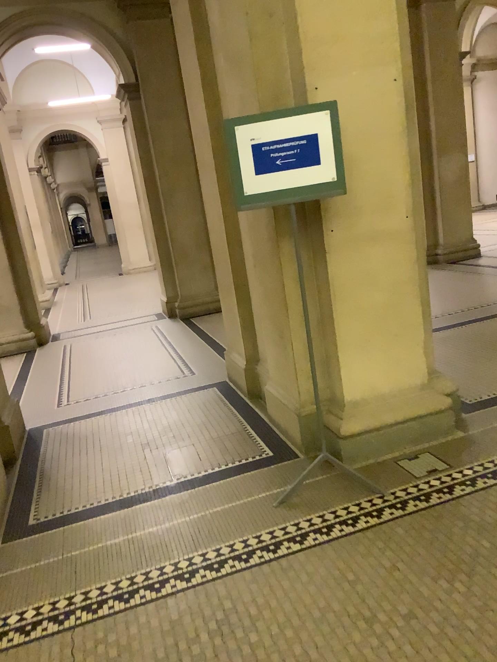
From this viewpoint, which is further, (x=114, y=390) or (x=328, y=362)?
(x=114, y=390)

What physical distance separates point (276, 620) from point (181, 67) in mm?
3894

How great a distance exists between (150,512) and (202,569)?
1.91 ft

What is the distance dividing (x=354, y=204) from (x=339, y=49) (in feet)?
2.44

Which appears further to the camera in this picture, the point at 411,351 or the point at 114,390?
the point at 114,390

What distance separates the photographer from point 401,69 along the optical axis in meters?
2.77

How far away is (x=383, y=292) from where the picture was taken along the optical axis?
2.94 meters

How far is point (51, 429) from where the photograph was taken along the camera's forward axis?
13.6 ft

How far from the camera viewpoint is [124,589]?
2.21 metres

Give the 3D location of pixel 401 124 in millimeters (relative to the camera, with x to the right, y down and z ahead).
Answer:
(789, -1025, 2816)

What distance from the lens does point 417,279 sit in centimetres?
300

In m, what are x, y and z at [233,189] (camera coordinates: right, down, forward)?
(-0.09, -0.88, 3.56)

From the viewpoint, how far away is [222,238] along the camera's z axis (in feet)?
13.3

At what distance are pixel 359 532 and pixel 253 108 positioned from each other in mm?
2090

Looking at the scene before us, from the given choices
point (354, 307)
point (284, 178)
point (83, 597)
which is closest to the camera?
point (83, 597)

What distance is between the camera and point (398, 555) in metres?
2.16

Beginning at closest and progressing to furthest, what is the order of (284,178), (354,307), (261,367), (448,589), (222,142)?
(448,589), (284,178), (354,307), (222,142), (261,367)

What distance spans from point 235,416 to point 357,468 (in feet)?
3.99

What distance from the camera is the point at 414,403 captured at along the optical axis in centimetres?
308

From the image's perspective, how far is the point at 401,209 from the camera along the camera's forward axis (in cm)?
292

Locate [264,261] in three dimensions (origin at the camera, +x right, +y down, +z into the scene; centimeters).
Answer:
(10, -37, 324)

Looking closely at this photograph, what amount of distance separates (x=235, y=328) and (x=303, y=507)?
195 centimetres

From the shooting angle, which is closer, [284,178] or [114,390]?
[284,178]
